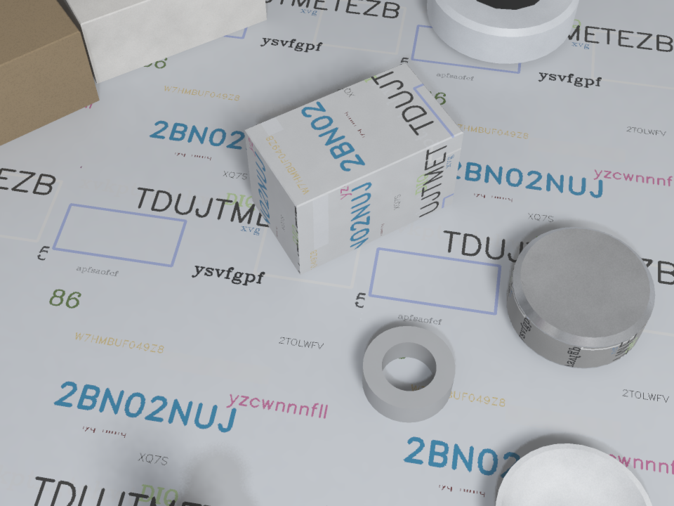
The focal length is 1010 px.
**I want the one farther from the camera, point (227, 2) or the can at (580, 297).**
point (227, 2)

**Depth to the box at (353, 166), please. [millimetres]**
602

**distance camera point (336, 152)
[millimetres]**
608

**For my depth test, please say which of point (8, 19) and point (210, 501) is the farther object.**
point (8, 19)

